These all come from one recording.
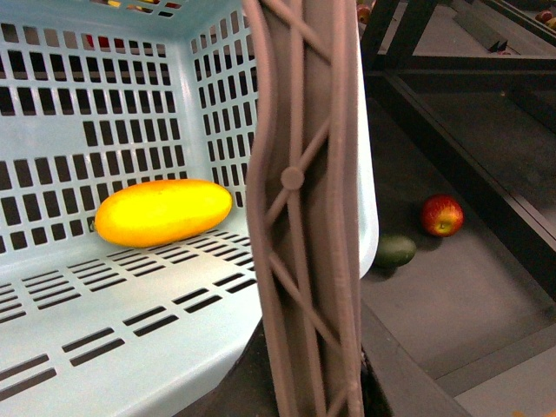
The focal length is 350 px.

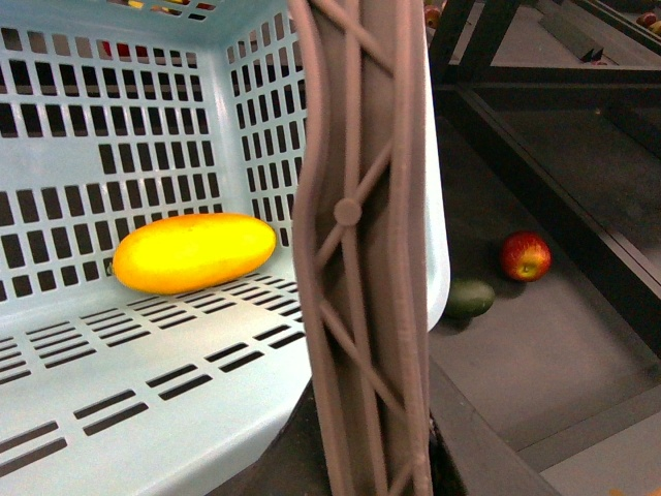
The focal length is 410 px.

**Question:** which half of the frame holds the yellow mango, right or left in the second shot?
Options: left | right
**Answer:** left

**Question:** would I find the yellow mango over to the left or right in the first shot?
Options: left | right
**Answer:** left

